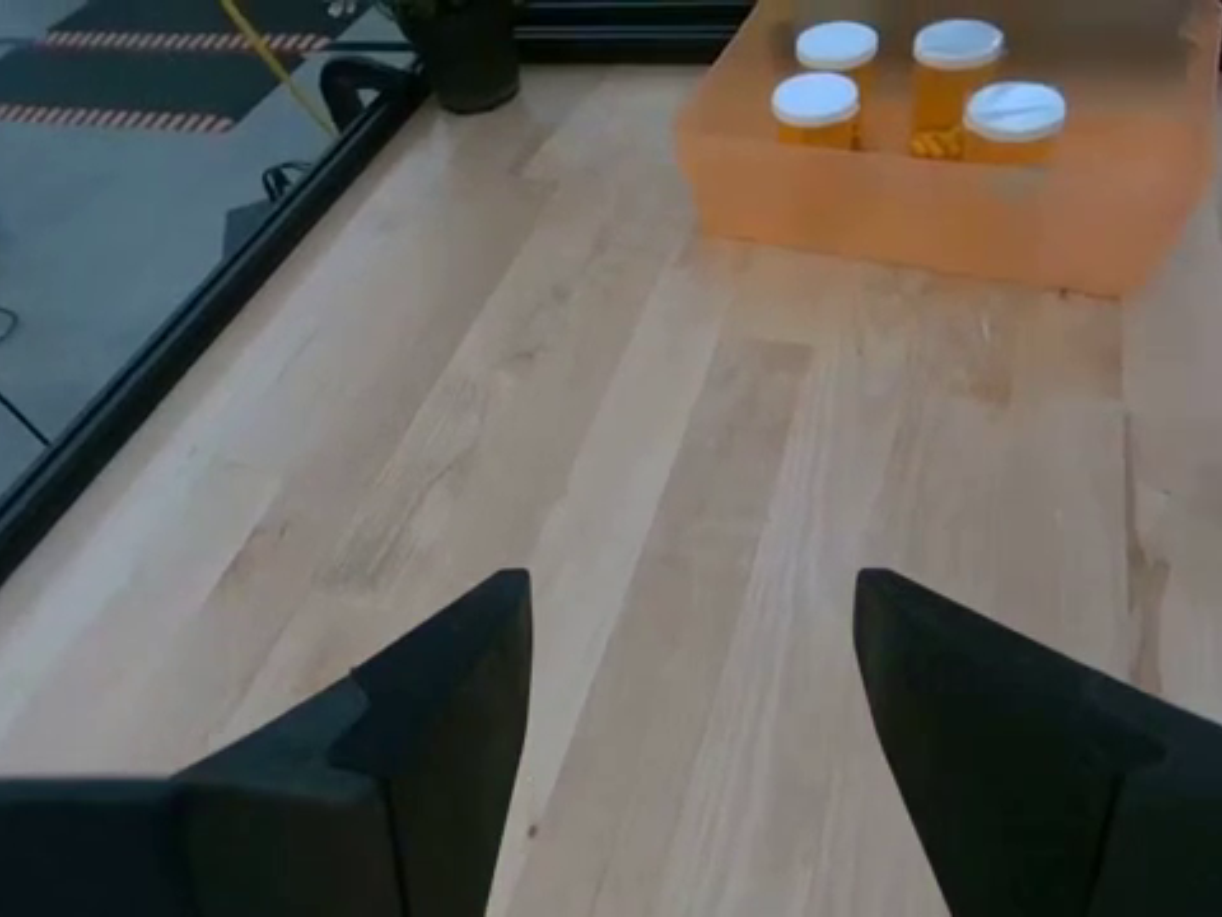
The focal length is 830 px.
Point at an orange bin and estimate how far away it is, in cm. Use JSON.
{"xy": [1065, 225], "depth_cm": 38.1}
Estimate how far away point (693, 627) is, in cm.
32.7
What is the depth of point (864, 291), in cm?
43.2
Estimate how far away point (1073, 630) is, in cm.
30.2
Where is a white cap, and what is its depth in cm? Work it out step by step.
Location: (958, 42)
Edges: (915, 43), (1001, 43)
Size in pixels = 1001 − 915 = 86 px
Real size ≈ 4.5 cm
Distance = focal length × real size ÷ size in pixels = 830 × 4.5 ÷ 86 = 43.4 cm
